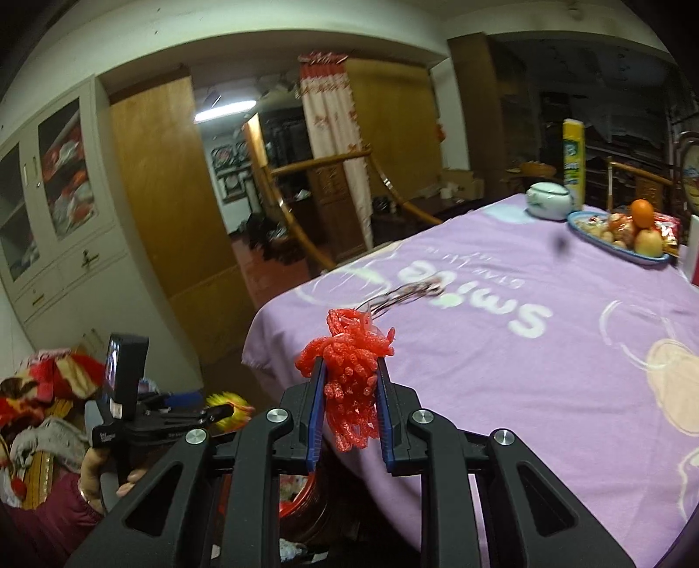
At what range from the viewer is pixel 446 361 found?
257 millimetres

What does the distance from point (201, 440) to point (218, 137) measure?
18.475 ft

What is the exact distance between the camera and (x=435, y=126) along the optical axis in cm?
218.8

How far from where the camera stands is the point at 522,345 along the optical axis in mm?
250

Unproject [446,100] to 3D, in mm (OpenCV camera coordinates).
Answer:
(929, -1922, 1986)

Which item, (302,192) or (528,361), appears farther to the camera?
(302,192)

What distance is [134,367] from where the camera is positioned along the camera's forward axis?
6.97 inches

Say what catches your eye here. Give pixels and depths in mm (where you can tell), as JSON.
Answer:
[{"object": "white lidded jar", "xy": [548, 201], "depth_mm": 525}, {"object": "red foam fruit net", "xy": [350, 385]}, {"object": "fruit plate", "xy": [621, 245]}, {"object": "basket", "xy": [302, 498], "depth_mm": 306}, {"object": "yellow can", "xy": [572, 162]}, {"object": "purple-clothed table", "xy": [524, 372], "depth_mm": 220}]

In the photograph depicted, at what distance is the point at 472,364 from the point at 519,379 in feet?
0.17

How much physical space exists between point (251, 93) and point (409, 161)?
6.107 feet

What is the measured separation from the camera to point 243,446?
0.06m

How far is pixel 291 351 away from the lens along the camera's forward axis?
0.31 meters

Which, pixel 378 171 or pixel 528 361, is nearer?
pixel 528 361

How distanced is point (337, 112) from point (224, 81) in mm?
1450

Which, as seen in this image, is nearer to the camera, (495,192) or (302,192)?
(495,192)

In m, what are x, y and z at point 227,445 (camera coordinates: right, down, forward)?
(-0.038, 0.045, 0.068)

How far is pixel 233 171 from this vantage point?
4.56 m

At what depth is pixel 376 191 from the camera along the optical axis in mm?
2069
